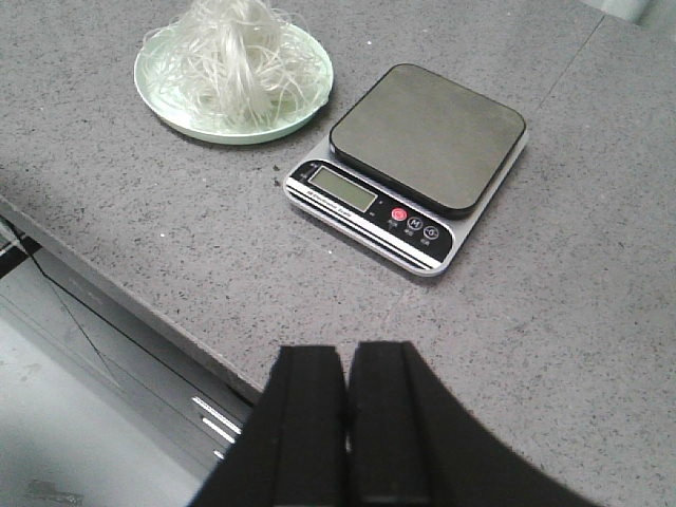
Q: checking depth order, point (307, 40) or the scale near (417, 158) nearer the camera? Tell me briefly.
A: It's the scale near (417, 158).
Q: Say the depth of point (428, 281). I need it in cm. Tell me briefly.
A: Depth: 40.0 cm.
Q: Figure out whether point (632, 69) or point (470, 155) is nearer the camera. Tell me briefly.
A: point (470, 155)
Q: Point (440, 364) or point (236, 167), farther from camera? Tell me briefly.
A: Point (236, 167) is further away.
